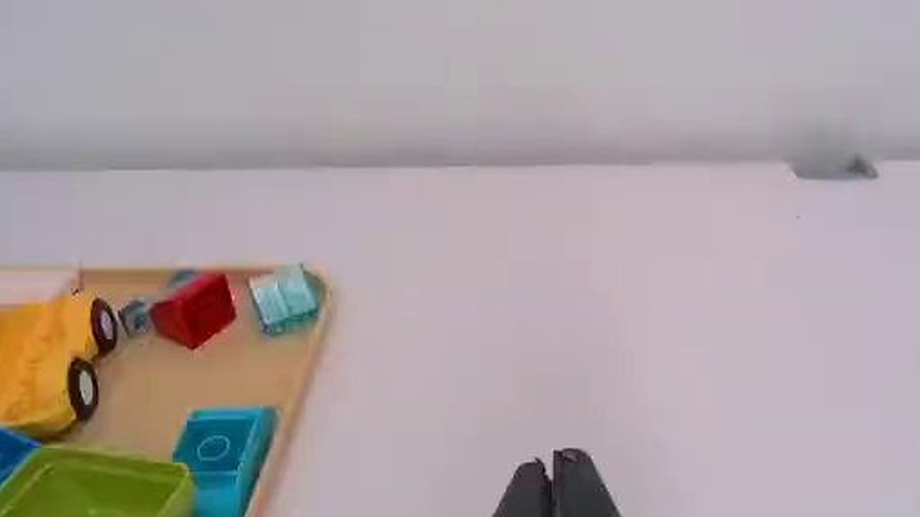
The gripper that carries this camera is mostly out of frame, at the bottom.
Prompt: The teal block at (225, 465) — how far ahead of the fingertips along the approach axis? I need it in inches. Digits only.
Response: 6.0

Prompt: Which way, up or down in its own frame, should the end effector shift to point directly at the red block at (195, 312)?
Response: down

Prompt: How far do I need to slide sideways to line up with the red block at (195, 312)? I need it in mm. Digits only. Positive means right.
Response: -190

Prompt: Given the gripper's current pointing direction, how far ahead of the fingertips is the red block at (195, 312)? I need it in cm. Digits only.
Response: 24.9

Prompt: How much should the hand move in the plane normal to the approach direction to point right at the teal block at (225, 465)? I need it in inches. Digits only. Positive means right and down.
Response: [-5.4, 5.6]

